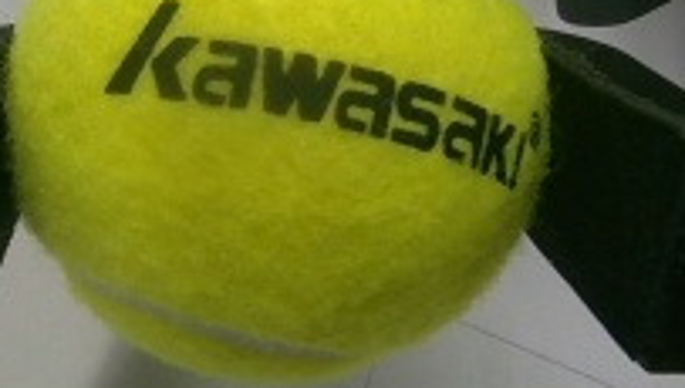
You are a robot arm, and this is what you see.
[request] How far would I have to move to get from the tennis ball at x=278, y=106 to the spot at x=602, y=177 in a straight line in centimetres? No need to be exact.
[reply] 5 centimetres
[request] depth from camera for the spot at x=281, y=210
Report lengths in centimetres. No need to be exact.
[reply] 6 centimetres
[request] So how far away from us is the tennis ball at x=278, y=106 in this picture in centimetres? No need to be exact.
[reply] 6 centimetres
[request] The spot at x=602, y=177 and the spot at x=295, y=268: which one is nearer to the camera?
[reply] the spot at x=295, y=268
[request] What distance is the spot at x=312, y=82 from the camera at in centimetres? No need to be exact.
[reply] 6 centimetres
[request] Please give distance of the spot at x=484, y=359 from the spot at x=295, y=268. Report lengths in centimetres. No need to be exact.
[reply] 12 centimetres
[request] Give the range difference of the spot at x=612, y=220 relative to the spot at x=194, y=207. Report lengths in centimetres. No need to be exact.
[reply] 3 centimetres
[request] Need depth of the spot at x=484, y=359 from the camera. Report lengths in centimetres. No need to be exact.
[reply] 17 centimetres
